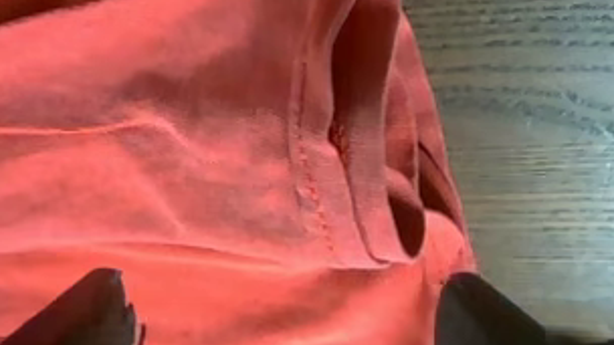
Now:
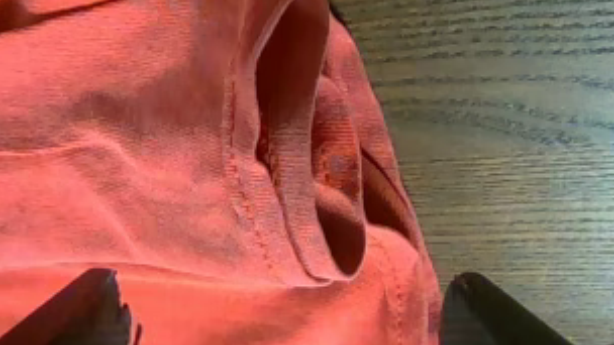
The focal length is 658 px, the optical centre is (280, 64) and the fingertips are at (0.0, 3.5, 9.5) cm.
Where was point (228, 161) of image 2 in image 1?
[295, 142]
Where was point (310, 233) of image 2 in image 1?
[378, 215]
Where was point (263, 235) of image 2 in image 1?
[328, 216]
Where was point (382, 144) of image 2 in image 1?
[433, 130]
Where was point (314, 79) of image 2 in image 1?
[385, 63]
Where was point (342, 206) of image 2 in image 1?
[403, 190]
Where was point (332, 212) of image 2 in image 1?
[393, 196]
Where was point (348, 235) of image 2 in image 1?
[409, 218]
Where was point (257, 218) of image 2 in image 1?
[323, 200]
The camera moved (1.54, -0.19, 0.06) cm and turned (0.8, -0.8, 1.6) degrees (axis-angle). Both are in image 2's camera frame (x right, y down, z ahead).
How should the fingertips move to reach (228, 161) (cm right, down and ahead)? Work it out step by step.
Match in image 1: (295, 142)
Lens distortion: small
Without the rotation = (295, 142) rotated by (-0.8, 0.8, -1.6) degrees = (307, 151)
Disparity in x = 307 - 228 = 79 px
Pixels from centre = 307 - 280 = 27 px
Depth = (focal length * move right - pixels from centre * move ahead) / disparity = (658 * 1.54 - 27 * 0.06) / 79 = (1013.32 - 1.62) / 79 = 1011.7 / 79 = 12.8 cm
Right of the camera = (x - centre x) * depth / focal length = (228 - 280) * 12.8 / 658 = -1.0 cm
Down from the camera = (y - centre y) * depth / focal length = (161 - 64) * 12.8 / 658 = 1.9 cm
Offset = (right, down, depth) - fingertips = (-1.0, 1.9, 12.8) - (0.0, 3.5, 9.5) = (-1.0, -1.6, 3.3) cm
Would the fingertips close on that exact spot? no
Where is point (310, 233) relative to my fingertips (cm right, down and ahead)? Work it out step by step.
Match in image 1: (378, 215)
Lens distortion: small
Without the rotation = (378, 215) rotated by (-0.8, 0.8, -1.6) degrees = (392, 222)
Disparity in x = 392 - 310 = 82 px
Pixels from centre = 392 - 280 = 112 px
Depth = (focal length * move right - pixels from centre * move ahead) / disparity = (658 * 1.54 - 112 * 0.06) / 82 = (1013.32 - 6.72) / 82 = 1006.6 / 82 = 12.3 cm
Right of the camera = (x - centre x) * depth / focal length = (310 - 280) * 12.3 / 658 = 0.6 cm
Down from the camera = (y - centre y) * depth / focal length = (233 - 64) * 12.3 / 658 = 3.2 cm
Offset = (right, down, depth) - fingertips = (0.6, 3.2, 12.3) - (0.0, 3.5, 9.5) = (0.6, -0.3, 2.8) cm
Would the fingertips close on that exact spot? no
